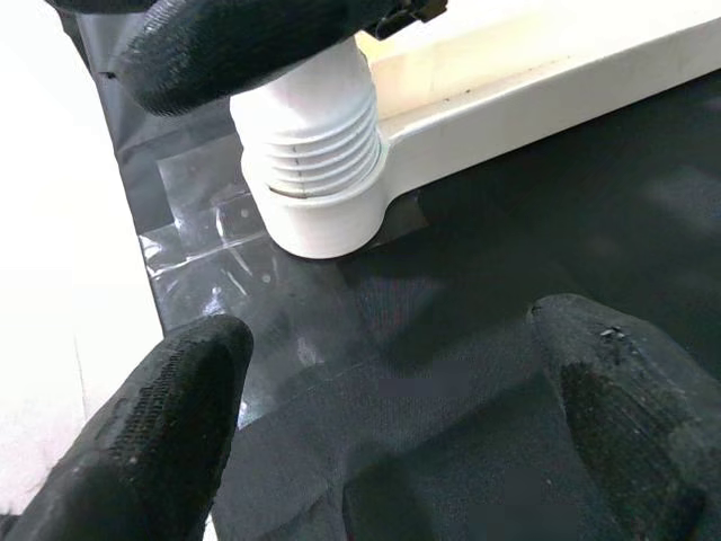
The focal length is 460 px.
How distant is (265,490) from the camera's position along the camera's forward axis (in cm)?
14.7

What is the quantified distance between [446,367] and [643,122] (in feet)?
0.598

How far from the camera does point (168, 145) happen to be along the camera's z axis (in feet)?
0.852

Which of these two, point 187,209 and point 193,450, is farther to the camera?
point 187,209

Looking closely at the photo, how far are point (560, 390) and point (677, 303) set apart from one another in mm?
131

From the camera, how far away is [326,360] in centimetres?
17.7

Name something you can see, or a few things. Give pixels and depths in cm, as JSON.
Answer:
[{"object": "corner socket", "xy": [337, 220], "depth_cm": 18.3}]

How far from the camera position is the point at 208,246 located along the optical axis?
214mm

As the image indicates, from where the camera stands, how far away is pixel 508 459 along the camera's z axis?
149 mm

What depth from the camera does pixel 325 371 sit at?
174mm

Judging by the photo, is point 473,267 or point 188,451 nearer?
point 188,451

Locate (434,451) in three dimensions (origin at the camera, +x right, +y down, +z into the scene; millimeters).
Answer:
(23, 59, 154)

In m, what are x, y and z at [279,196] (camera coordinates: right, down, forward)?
(-0.031, -0.029, 0.172)

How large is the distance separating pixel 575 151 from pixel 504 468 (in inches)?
6.48

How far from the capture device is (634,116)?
24.8 cm

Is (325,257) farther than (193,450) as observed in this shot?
Yes

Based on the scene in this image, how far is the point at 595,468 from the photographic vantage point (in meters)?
0.073
